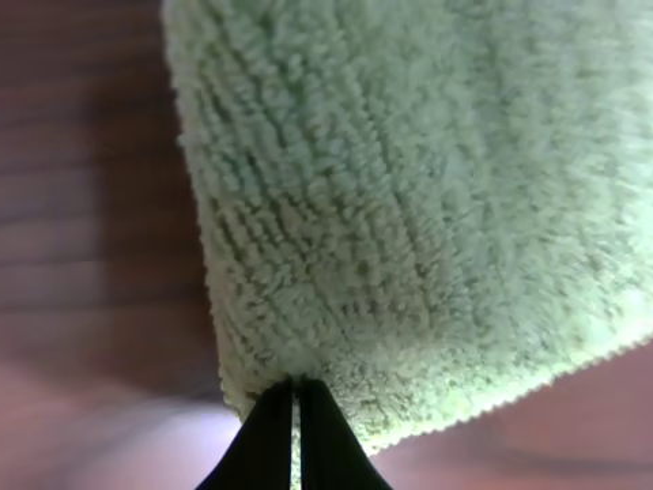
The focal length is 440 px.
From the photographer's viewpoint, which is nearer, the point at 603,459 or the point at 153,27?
the point at 153,27

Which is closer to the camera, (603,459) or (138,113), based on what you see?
(138,113)

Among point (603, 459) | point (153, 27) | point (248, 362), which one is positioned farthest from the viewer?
point (603, 459)

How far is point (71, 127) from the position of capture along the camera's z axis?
6.8 cm

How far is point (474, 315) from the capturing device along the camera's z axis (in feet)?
0.291

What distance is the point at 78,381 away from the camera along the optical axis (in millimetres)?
84

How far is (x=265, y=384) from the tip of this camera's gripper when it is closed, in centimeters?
1.0

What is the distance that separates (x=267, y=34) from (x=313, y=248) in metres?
0.036

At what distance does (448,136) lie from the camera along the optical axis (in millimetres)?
77

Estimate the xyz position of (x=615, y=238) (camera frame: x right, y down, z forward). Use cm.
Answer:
(5.4, -0.1, 8.6)

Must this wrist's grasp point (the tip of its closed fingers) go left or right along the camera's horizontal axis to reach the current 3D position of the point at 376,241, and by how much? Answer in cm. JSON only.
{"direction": "right", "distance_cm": 1.7}

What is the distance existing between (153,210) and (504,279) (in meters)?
0.066

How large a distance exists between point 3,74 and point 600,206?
10.3 centimetres

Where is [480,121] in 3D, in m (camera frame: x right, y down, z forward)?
(0.026, -0.021, 0.077)

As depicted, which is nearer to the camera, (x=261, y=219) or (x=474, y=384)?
(x=261, y=219)

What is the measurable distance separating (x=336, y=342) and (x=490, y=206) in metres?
0.038

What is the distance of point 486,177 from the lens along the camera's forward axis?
0.080 meters

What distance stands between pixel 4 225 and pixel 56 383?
0.110ft

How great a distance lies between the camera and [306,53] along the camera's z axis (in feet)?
0.222

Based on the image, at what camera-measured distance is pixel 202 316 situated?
8.4 centimetres

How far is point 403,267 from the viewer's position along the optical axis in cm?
8.4

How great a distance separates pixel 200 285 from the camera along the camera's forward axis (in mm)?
81

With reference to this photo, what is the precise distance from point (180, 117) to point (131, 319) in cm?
3.9

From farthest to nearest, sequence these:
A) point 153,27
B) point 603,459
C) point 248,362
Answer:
point 603,459 > point 248,362 > point 153,27

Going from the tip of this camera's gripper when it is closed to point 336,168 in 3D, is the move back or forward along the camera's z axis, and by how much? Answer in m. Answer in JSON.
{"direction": "back", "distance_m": 0.020}

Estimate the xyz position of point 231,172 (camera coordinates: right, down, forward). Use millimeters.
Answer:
(-16, -12, 73)

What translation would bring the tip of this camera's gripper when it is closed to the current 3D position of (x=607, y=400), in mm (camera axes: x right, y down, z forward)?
(74, 3, 13)
